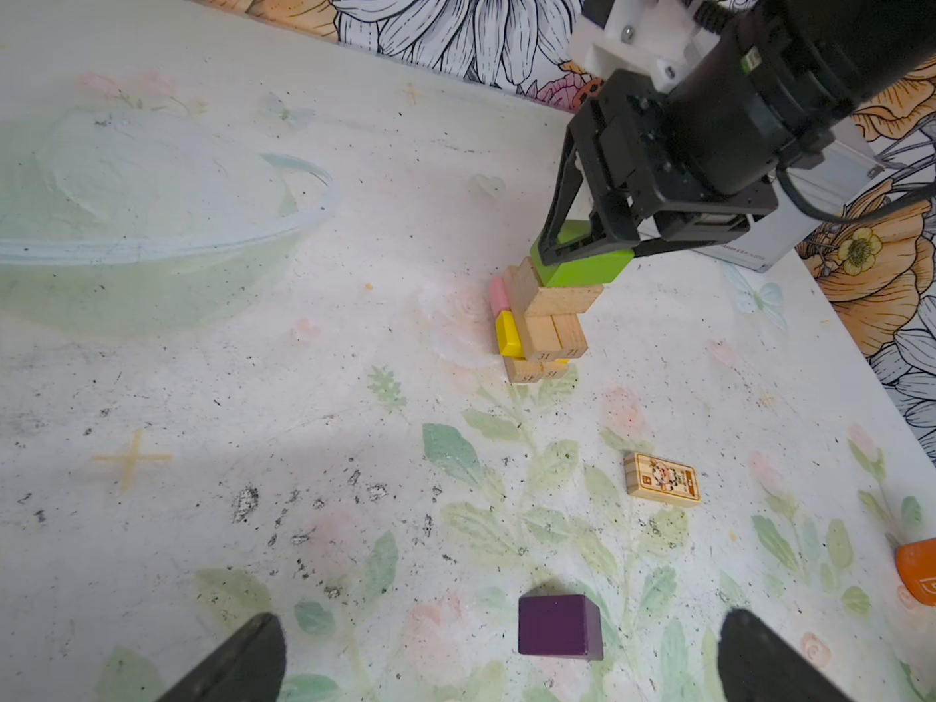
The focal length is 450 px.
Please state the horizontal and vertical adjustment that aligns the gripper's axis with the lime-green block at pixel (x=598, y=275). A rough figure will do. -> I'd say 7 cm right and 1 cm up.
For alignment with the purple block at pixel (x=558, y=622), what lateral step should the arm take? A rough figure will do. -> Looks like 3 cm right.
Are you pointing at the yellow block at pixel (x=505, y=323) closely enough that the miss is under 5 cm? Write 1 for yes and 0 for no. -> 1
Camera distance of the yellow block at pixel (x=505, y=323)? A rough figure will do. -> 34 cm, roughly.
What forward distance along the gripper's pointing direction separates the fingertips from the lime-green block at pixel (x=598, y=275)? A rough figure will do. -> 25 cm or so.
